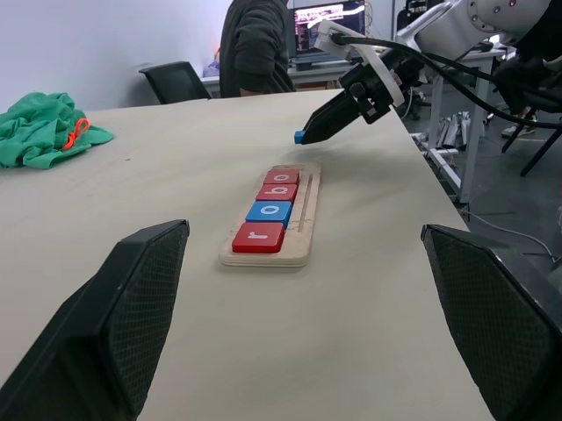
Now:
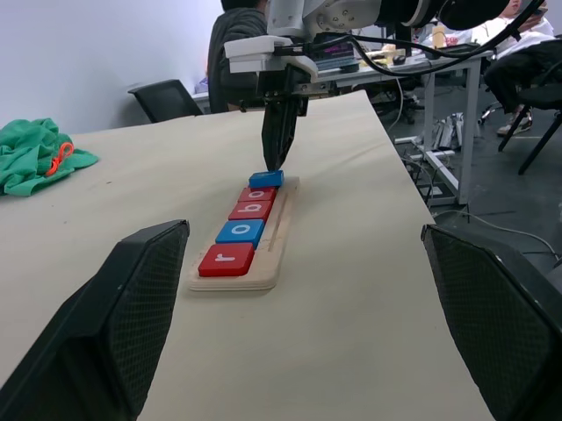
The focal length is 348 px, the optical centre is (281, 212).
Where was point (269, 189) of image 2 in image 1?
[293, 174]
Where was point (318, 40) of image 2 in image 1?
moved
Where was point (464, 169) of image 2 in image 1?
[468, 168]
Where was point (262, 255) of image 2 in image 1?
[293, 235]
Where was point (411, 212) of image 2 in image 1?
[434, 203]
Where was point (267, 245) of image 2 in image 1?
[296, 226]
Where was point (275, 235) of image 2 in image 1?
[303, 217]
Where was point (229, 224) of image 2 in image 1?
[258, 205]
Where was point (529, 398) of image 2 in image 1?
on the gripper
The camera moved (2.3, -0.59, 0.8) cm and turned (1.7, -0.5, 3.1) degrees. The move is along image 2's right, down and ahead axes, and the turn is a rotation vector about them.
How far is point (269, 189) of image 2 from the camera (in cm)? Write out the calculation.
Match in image 1: (293, 174)
Lens distortion: small
Corrected for the turn = (293, 174) rotated by (-1.7, 0.5, -3.1) degrees = (294, 184)
Parallax in x = 294 - 269 = 25 px
Pixels from centre = 294 - 281 = 13 px
Depth = (focal length × move right - pixels from centre × move ahead) / parallax = (348 × 2.3 - 13 × 0.8) / 25 = (800.4 - 10.4) / 25 = 790 / 25 = 31.6 cm
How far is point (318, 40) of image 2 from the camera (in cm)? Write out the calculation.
Match in image 1: it moved, so can't triangulate
Depth ≈ 33.7 cm
